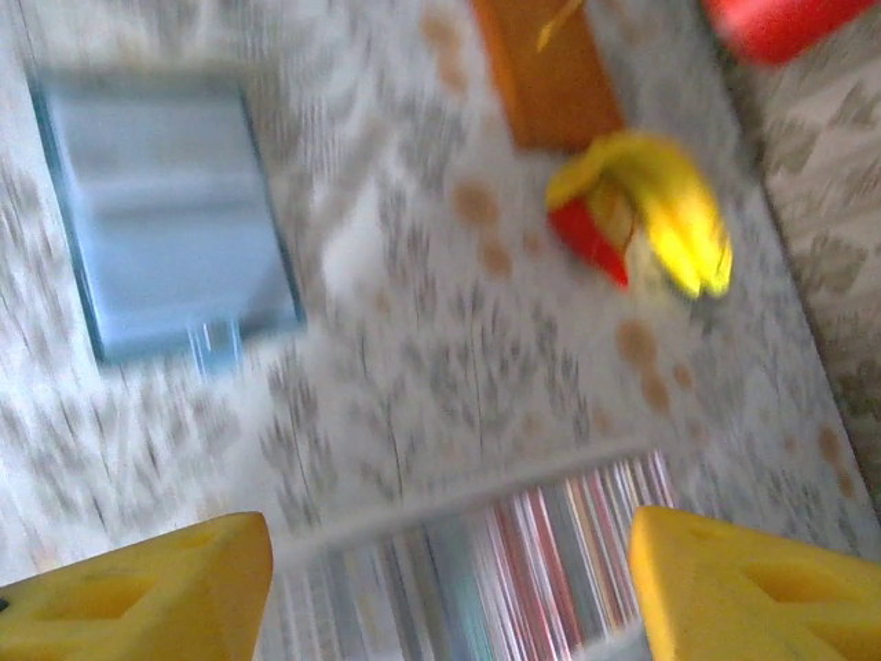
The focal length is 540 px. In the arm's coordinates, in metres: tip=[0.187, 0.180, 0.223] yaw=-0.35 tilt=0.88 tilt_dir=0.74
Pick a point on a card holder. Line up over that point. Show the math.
Card holder: at (482, 565)
Where the gripper would land: (245, 518)
Offset right in the image: about 0.103 m
Offset up in the image: about -0.023 m
Image right, in the arm's axes = (cos(yaw), sin(yaw)) = (cos(-0.35), sin(-0.35)) = (0.939, -0.343)
Image up, in the arm's axes = (-sin(yaw), cos(yaw)) = (0.343, 0.939)
Move = offset right * image right + offset up * image up = 0.103 * (0.939, -0.343) + (-0.023) * (0.343, 0.939) = (0.089, -0.057) m
New position = tip + move = (0.187, 0.180) + (0.089, -0.057) = (0.276, 0.123) m
Length of the move = sqrt(0.089^2 + (-0.057)^2) = 0.106 m
Lined up before the move (within 0.02 m)? 0.106 >= 0.02, so no
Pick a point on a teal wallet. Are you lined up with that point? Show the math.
Teal wallet: at (165, 207)
Where the gripper would land: (245, 518)
Offset right in the image: about -0.056 m
Offset up in the image: about 0.155 m
Image right, in the arm's axes = (cos(yaw), sin(yaw)) = (cos(-0.35), sin(-0.35)) = (0.939, -0.343)
Image up, in the arm's axes = (-sin(yaw), cos(yaw)) = (0.343, 0.939)
Move = offset right * image right + offset up * image up = -0.056 * (0.939, -0.343) + 0.155 * (0.343, 0.939) = (0.001, 0.165) m
New position = tip + move = (0.187, 0.180) + (0.001, 0.165) = (0.188, 0.345) m
Length of the move = sqrt(0.001^2 + 0.165^2) = 0.165 m
Lined up (within 0.02 m)? 0.165 >= 0.02, so no
